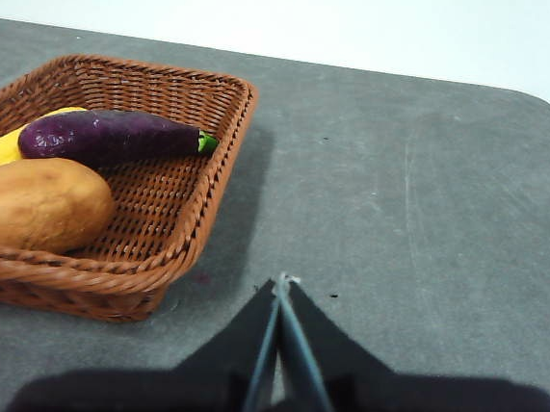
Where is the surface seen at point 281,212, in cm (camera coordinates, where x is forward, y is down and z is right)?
(36.0, 0.5, 0.6)

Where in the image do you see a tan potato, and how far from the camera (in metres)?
(31,204), 0.227 metres

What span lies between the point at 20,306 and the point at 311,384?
0.23 metres

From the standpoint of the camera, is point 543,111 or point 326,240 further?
point 543,111

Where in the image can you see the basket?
[228, 157]

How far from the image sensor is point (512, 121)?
0.59m

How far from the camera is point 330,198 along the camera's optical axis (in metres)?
0.39

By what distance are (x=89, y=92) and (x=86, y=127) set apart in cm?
14.7

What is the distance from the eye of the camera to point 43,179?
0.24 metres

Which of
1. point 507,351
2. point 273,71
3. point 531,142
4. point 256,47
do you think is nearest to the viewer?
point 507,351

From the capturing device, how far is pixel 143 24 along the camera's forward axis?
0.68 meters

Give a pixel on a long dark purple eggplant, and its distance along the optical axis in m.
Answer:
(108, 136), 0.294 m

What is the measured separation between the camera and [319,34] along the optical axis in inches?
26.66

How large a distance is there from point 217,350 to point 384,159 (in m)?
0.40

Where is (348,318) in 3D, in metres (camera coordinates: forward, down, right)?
(0.275, 0.071, 0.046)

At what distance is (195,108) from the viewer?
0.42 metres

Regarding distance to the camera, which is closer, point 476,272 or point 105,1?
point 476,272

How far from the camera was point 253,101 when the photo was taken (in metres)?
0.38

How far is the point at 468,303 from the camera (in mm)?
299

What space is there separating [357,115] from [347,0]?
21.5 centimetres
